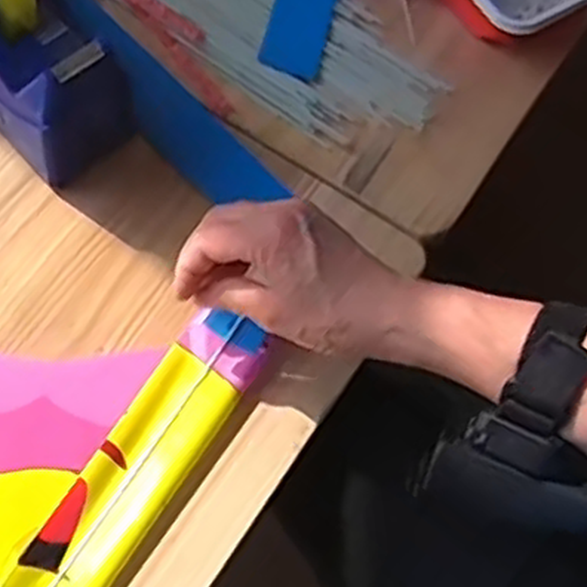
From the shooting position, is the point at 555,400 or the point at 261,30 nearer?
the point at 555,400

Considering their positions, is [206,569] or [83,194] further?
[83,194]

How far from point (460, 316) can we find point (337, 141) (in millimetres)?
224

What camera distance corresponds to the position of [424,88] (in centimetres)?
62.9

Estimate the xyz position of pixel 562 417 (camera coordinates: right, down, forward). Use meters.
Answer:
(0.112, 0.053, 0.394)

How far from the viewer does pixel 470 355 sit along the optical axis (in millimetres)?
409

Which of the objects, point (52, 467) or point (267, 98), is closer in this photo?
point (52, 467)

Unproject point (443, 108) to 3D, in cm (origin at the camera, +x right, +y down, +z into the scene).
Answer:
(10.0, -12.6, 62.7)

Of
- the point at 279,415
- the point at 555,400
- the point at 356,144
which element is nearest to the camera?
the point at 555,400

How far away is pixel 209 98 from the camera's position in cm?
60.2

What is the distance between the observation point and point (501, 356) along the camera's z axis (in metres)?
0.41

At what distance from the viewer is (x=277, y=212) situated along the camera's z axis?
444mm

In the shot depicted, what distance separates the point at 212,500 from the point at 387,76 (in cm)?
31.5

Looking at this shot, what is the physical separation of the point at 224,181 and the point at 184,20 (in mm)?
122

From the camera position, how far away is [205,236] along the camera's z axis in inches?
18.00

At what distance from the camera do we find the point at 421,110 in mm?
625

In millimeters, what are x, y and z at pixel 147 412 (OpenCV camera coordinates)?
(-86, 70, 508)

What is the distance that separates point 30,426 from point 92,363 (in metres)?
0.05

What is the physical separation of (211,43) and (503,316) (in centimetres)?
31.1

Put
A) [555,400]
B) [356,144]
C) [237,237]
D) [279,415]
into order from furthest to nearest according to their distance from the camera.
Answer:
1. [356,144]
2. [279,415]
3. [237,237]
4. [555,400]

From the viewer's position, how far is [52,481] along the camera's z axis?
484 millimetres

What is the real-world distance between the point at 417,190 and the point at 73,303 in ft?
0.79

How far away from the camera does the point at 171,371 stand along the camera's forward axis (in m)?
0.52
